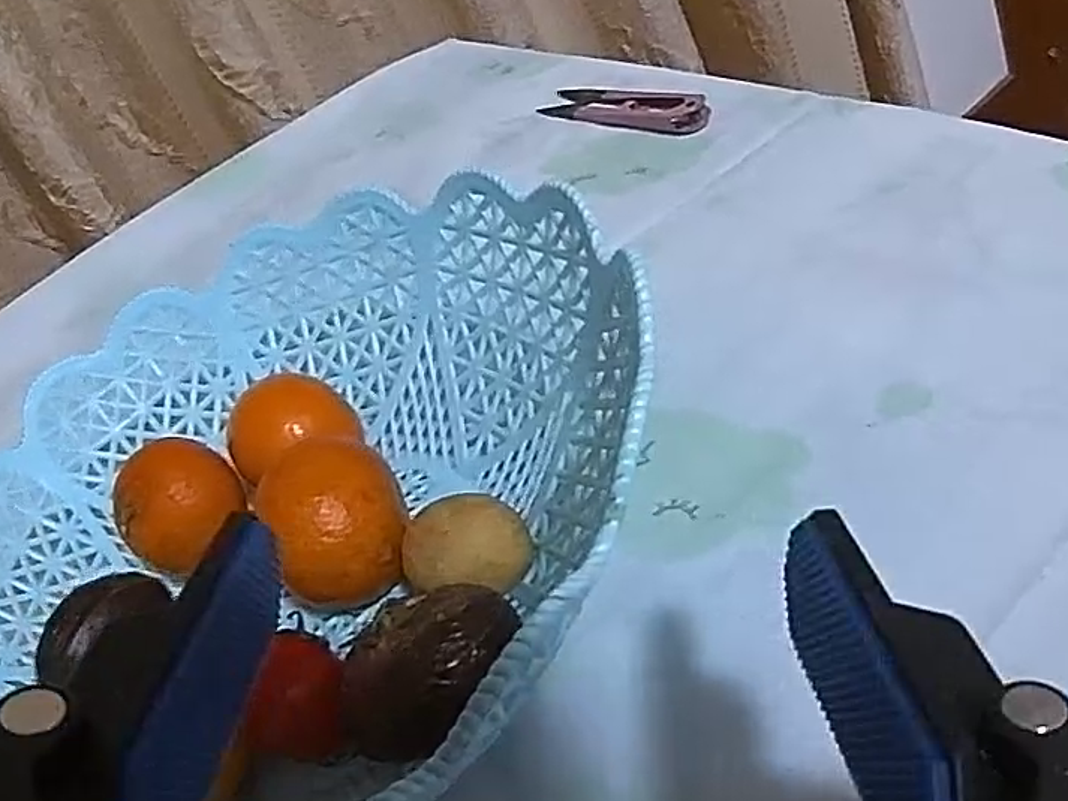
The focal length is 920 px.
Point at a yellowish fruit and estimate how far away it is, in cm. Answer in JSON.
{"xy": [463, 539], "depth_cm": 18.2}
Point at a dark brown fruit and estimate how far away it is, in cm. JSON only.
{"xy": [430, 647], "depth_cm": 15.3}
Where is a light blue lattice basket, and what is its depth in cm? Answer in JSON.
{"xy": [489, 349], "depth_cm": 23.8}
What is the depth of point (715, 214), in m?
0.28
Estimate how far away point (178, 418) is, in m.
0.27
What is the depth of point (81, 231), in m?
0.63
